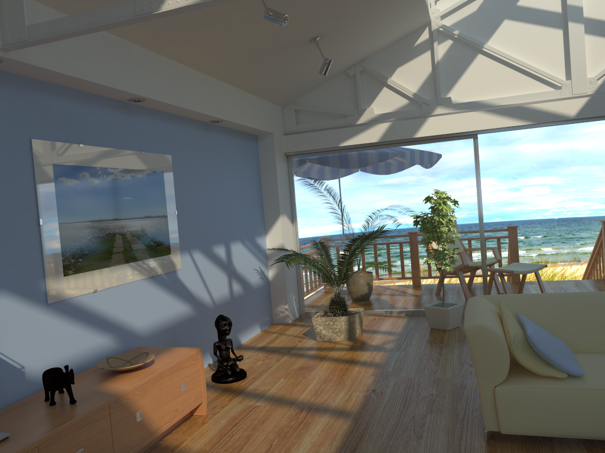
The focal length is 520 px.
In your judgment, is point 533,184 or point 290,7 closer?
point 290,7

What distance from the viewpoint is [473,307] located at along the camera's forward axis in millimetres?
3198

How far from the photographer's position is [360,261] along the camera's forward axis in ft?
20.3

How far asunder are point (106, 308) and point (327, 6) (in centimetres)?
292

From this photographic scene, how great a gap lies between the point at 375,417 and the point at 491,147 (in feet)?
32.0

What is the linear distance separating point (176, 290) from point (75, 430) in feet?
6.15

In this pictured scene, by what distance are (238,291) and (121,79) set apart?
256 centimetres

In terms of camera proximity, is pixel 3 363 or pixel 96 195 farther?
pixel 96 195

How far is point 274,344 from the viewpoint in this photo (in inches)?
205

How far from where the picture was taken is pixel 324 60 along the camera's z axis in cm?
481

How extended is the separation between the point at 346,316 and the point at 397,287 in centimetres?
119

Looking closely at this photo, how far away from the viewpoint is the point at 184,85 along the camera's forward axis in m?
4.18

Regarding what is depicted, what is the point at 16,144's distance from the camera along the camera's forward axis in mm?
2849

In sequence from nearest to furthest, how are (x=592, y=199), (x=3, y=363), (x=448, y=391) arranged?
(x=3, y=363)
(x=448, y=391)
(x=592, y=199)

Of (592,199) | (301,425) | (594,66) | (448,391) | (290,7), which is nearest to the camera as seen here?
(301,425)

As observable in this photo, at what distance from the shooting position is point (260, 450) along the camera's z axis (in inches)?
116

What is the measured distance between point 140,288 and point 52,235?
904 mm

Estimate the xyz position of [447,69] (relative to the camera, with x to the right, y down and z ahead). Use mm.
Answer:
(1584, -1713, 5723)

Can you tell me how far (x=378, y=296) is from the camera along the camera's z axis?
615 cm

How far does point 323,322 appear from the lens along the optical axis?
5.14 meters

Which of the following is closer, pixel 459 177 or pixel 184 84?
pixel 184 84

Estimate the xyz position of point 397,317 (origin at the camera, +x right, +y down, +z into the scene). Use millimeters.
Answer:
(1073, 1033, 5929)

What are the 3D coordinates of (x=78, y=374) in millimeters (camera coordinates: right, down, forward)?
(-1331, 881, 3119)
